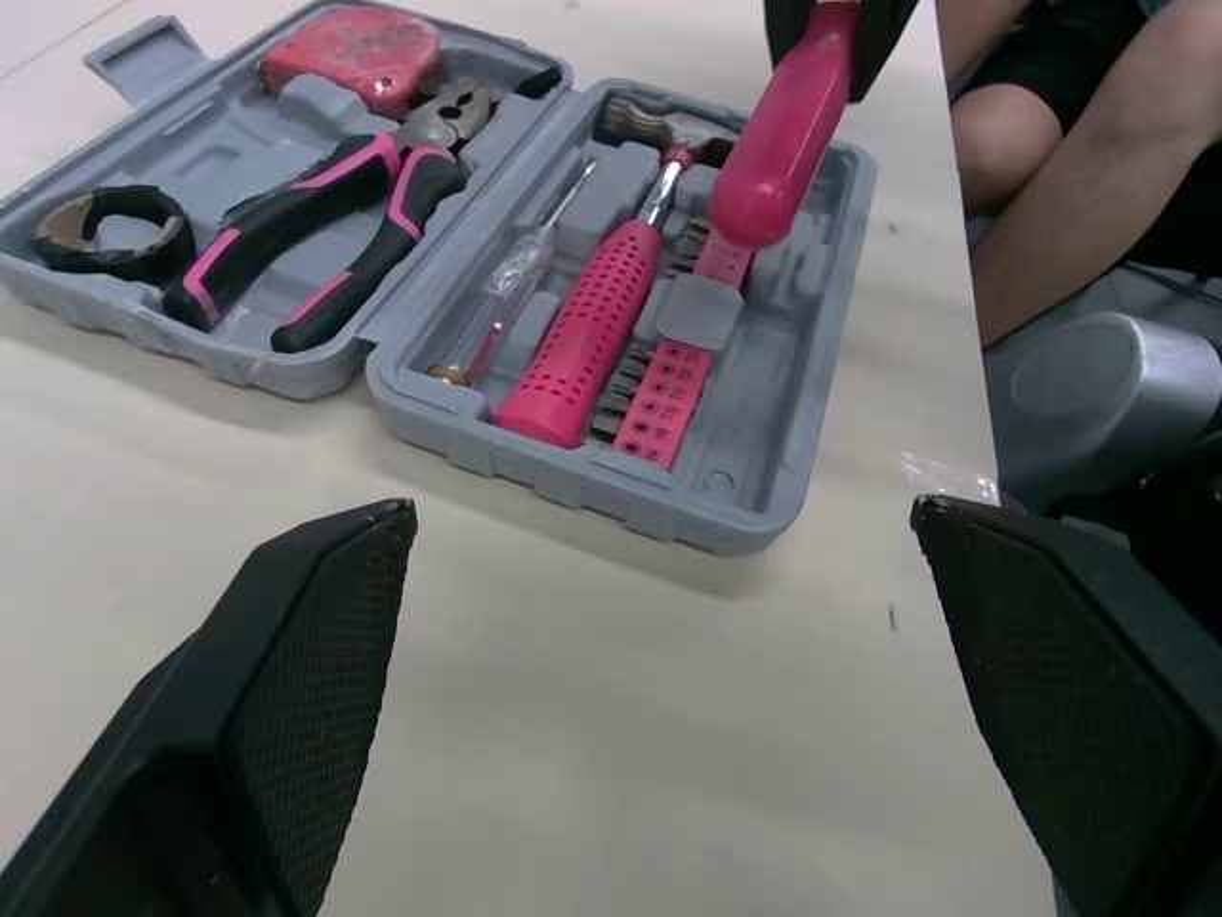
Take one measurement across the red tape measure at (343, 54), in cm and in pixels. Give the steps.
Real size ~ 5.8 cm
Opposite edges: (283, 42), (433, 72)
Size in pixels = sqrt((433 - 283)**2 + (72 - 42)**2) = 153 px
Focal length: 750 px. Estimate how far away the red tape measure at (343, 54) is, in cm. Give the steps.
Depth = focal length * real size / size in pixels = 750 * 5.8 / 153 = 28.4 cm
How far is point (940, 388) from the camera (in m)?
0.222
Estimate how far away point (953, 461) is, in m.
0.204
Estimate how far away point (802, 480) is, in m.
0.180
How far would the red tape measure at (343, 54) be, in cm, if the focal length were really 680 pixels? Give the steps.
Depth = focal length * real size / size in pixels = 680 * 5.8 / 153 = 25.8 cm
